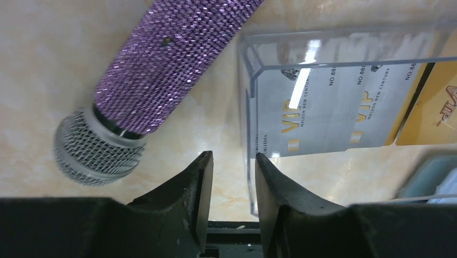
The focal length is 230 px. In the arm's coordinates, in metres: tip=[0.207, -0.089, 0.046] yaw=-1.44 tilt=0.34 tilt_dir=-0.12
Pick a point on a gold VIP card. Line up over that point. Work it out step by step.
Gold VIP card: at (430, 123)
Where the gripper would land: (228, 130)
Offset right in the image ≈ 0.151 m
Offset up in the image ≈ 0.008 m
Image right, in the arm's axes = (cos(yaw), sin(yaw)) = (cos(-1.44), sin(-1.44)) = (0.130, -0.991)
Image up, in the arm's axes = (-sin(yaw), cos(yaw)) = (0.991, 0.130)
Move = offset right × image right + offset up × image up = 0.151 × (0.130, -0.991) + 0.008 × (0.991, 0.130) = (0.028, -0.149) m
Goal = tip + move = (0.207, -0.089) + (0.028, -0.149) = (0.235, -0.238) m
Length of the move = √(0.028² + (-0.149)²) = 0.152 m
Lined up before the move (within 0.02 m)? 0.152 ≥ 0.02, so no
